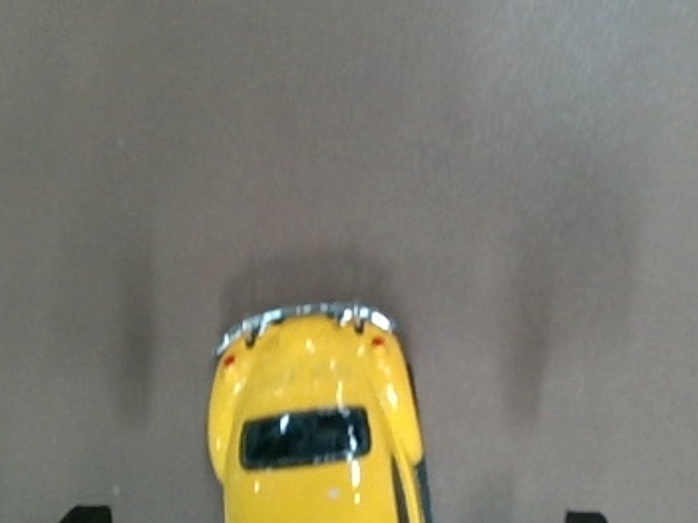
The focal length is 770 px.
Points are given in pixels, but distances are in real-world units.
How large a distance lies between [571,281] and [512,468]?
47 mm

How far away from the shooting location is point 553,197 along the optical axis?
0.18 m

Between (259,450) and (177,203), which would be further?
(177,203)

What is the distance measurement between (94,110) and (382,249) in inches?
2.91

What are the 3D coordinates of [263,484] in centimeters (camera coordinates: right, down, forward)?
(-1.7, 4.4, 15.3)

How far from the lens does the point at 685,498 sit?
0.589ft

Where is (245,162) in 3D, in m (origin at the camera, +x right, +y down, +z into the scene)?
(-0.024, -0.023, 0.179)

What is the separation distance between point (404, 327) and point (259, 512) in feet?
0.17

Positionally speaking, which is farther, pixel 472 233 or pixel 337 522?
pixel 472 233

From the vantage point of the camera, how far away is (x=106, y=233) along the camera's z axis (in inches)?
7.19

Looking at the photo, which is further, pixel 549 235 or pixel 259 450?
pixel 549 235

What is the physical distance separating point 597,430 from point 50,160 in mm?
143

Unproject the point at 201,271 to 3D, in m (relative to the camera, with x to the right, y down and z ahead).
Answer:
(-0.034, 0.002, 0.182)

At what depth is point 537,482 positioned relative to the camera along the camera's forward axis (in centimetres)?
18.1

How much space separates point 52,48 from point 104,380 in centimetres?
7.8

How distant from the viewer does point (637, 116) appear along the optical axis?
0.17 m

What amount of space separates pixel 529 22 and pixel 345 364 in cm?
8.8

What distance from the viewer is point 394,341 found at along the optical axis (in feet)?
0.56

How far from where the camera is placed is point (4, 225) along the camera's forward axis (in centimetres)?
18.4

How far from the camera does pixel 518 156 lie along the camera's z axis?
17.6cm

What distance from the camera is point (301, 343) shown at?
165 mm
